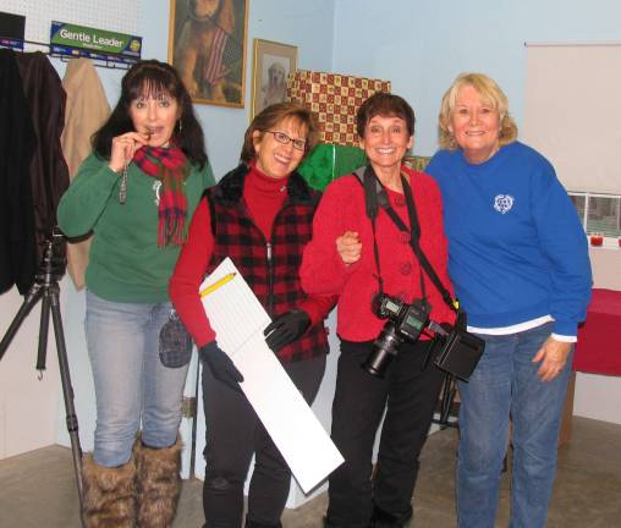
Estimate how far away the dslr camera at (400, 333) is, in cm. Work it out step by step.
Endpoints: (381, 292), (381, 375)
True size ≈ 22.6 cm
Apparent size = 375 - 292 = 83 px
Focal length ≈ 750 px
Depth = focal length × true size / apparent size = 750 × 22.6 / 83 = 204.2 cm
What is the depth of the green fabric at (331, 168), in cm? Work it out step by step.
Endpoints: (304, 180), (358, 146)
True size ≈ 28.1 cm
Apparent size = √((358 - 304)² + (180 - 146)²) = 64 px
Depth = focal length × true size / apparent size = 750 × 28.1 / 64 = 329.3 cm
